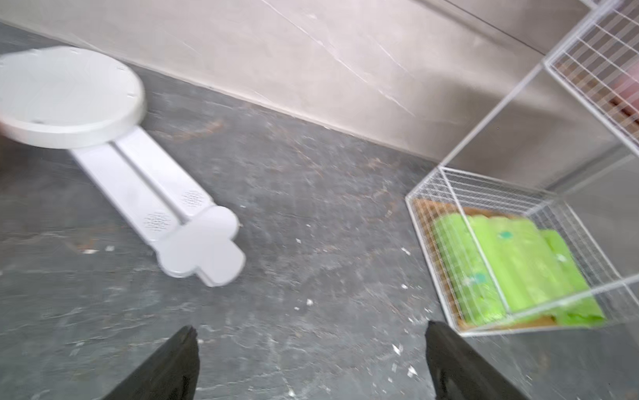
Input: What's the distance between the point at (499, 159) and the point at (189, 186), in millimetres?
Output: 645 millimetres
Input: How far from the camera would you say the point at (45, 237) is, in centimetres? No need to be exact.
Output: 23 centimetres
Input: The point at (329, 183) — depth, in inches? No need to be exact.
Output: 16 inches
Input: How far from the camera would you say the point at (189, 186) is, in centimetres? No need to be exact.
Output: 28 centimetres
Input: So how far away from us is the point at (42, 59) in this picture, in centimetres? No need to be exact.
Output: 27 centimetres
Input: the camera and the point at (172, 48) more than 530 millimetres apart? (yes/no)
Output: No
